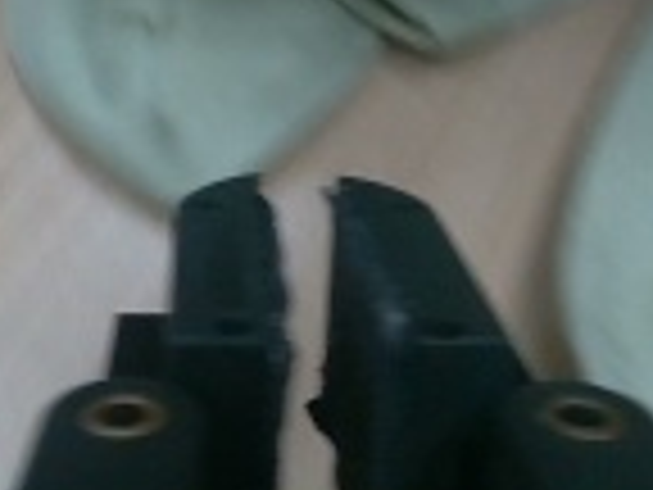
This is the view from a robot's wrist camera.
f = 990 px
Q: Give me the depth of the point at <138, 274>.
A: Maybe 16.4 centimetres.
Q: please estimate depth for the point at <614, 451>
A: It's about 7.1 centimetres away.
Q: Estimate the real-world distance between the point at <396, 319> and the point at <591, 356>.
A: I'd say 8.4 centimetres.
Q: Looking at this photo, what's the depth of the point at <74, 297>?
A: About 16.2 centimetres from the camera.
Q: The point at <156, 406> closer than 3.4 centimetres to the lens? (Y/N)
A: N
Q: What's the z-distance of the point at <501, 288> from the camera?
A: Depth: 16.2 centimetres.
